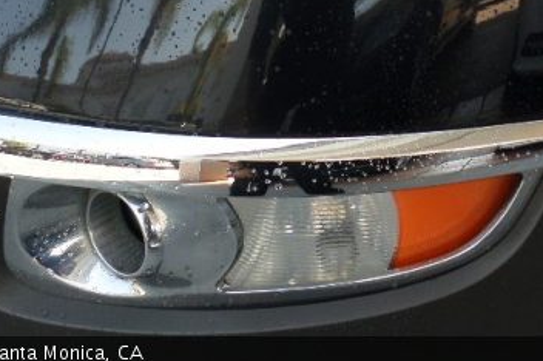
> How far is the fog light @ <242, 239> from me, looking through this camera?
Estimated at 137 centimeters.
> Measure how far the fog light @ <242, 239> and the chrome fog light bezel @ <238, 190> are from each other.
roughly 7 centimeters
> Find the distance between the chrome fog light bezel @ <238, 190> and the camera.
That's 132 centimeters.
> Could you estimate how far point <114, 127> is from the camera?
131 centimeters from the camera.
